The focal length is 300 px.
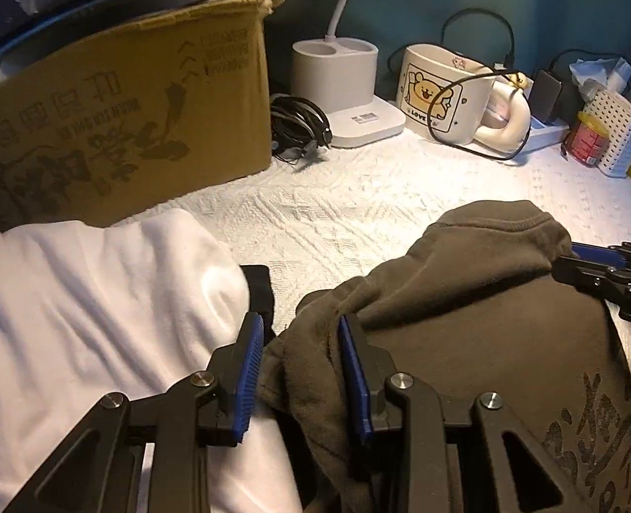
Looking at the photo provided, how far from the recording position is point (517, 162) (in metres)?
0.263

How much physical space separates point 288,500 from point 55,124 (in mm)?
212

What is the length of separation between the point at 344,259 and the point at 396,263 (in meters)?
0.035

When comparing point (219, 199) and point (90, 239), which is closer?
point (90, 239)

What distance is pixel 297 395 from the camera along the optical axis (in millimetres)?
99

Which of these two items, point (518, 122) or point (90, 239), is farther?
point (518, 122)

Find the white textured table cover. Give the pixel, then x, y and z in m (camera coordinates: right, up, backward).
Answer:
[350,216], at (0.023, 0.026, -0.196)

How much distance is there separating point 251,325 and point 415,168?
193 mm

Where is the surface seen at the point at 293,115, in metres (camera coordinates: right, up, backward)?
(-0.016, 0.111, -0.222)

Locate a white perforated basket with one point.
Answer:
[616, 138]

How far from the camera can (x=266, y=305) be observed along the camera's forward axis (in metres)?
0.153

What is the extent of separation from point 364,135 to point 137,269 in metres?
0.207

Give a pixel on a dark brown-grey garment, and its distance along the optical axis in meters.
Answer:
(473,315), 0.141 meters

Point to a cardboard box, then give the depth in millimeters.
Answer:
(104, 118), 122 millimeters

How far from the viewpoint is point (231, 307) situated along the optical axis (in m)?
0.123

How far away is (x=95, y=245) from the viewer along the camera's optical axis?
120 mm

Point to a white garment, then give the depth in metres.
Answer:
(55,315), 0.100 metres

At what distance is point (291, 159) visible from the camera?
0.230m

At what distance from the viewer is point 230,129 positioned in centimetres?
17.5

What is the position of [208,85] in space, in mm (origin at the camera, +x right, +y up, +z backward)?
(-59, 96, -143)

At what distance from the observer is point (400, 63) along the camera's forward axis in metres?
0.269

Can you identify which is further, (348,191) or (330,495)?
(348,191)

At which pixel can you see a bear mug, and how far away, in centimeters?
(447, 97), 22.9 centimeters
